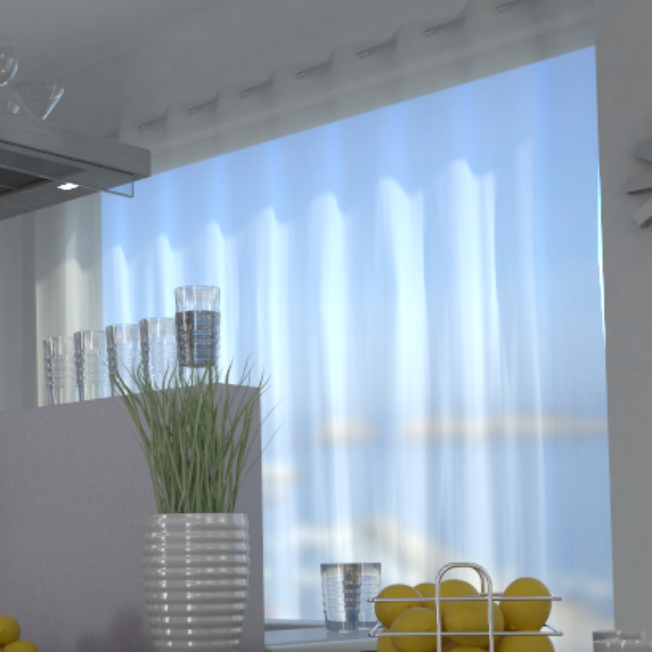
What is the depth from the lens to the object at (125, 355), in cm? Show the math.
Opposite edges: (115, 325), (121, 394)
Real span parallel to the image plane: about 11.3 cm
Apparent span = sqrt((121 - 115)^2 + (394 - 325)^2) = 69 px
Focal length: about 1410 px
Depth = focal length * real span / apparent span = 1410 * 11.3 / 69 = 230.9 cm
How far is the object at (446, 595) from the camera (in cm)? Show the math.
Opposite edges: (422, 598), (477, 593)
Real span parallel to the image plane: about 5.9 cm
Apparent span = sqrt((477 - 422)^2 + (598 - 593)^2) = 55 px
Depth = focal length * real span / apparent span = 1410 * 5.9 / 55 = 151.3 cm
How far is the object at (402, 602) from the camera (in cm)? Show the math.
Opposite edges: (375, 616), (417, 589)
Real span parallel to the image plane: about 5.3 cm
Apparent span = sqrt((417 - 375)^2 + (616 - 589)^2) = 50 px
Depth = focal length * real span / apparent span = 1410 * 5.3 / 50 = 149.5 cm
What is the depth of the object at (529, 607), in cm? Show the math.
Opposite edges: (525, 576), (525, 631)
Real span parallel to the image plane: about 5.6 cm
Apparent span = 631 - 576 = 55 px
Depth = focal length * real span / apparent span = 1410 * 5.6 / 55 = 143.6 cm
